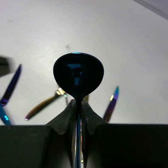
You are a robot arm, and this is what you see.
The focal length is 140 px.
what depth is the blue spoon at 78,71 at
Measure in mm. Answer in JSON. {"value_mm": 132}
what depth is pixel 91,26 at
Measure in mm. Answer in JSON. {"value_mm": 417}
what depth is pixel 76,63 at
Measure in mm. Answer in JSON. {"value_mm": 128}
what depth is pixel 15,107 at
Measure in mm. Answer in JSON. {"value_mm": 352}
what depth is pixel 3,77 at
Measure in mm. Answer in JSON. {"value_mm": 367}
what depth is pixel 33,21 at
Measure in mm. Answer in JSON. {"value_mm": 407}
